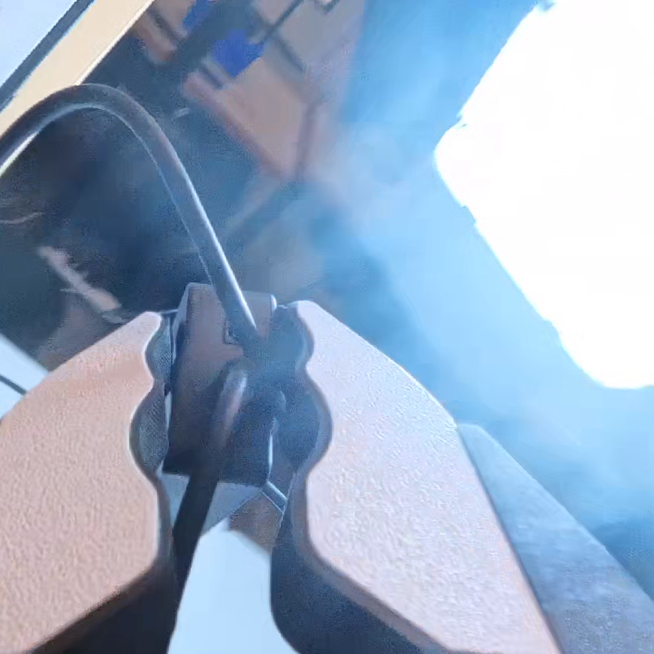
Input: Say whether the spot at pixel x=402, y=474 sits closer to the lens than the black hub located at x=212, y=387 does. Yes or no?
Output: yes
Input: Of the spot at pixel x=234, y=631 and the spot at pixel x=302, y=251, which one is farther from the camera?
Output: the spot at pixel x=302, y=251
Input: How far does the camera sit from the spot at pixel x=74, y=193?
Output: about 1819 millimetres
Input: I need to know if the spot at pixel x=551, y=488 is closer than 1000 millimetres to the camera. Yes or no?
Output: yes
